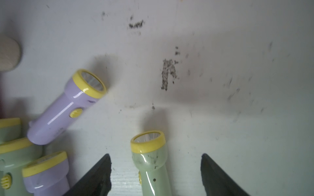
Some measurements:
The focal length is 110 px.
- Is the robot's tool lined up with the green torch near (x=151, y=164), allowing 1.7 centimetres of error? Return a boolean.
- false
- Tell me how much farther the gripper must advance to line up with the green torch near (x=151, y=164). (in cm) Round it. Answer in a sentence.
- Depth-wise, along the approach, the green torch near (x=151, y=164) lies in front of the fingers by 2 centimetres.
